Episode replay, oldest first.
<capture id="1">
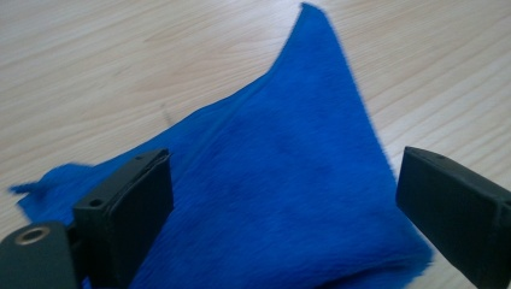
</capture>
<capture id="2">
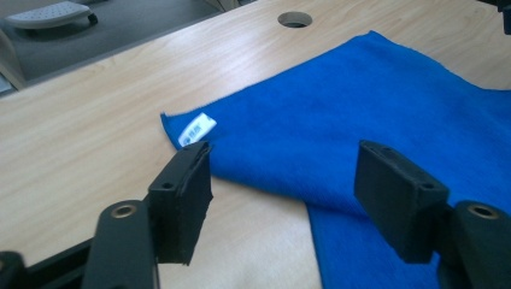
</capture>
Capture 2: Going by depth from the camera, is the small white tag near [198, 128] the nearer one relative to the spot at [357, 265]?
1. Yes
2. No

2. No

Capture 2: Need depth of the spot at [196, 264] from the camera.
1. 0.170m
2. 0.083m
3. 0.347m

1. 0.170m

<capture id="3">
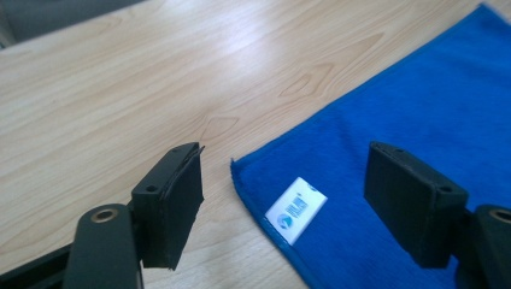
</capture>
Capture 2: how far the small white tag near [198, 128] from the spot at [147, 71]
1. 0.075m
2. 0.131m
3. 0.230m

2. 0.131m

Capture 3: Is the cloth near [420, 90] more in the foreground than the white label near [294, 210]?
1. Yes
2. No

2. No

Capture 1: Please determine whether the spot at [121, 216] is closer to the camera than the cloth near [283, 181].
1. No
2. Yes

2. Yes

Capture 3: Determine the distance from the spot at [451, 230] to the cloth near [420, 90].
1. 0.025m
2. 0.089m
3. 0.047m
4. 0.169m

4. 0.169m

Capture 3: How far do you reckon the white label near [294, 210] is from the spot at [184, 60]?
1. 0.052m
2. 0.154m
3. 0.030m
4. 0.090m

2. 0.154m

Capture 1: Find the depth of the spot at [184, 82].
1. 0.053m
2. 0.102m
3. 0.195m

3. 0.195m

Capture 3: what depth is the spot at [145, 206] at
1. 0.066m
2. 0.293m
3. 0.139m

1. 0.066m

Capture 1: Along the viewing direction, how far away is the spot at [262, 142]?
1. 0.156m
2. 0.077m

1. 0.156m

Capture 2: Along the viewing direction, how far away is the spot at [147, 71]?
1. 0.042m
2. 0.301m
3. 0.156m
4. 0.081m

2. 0.301m

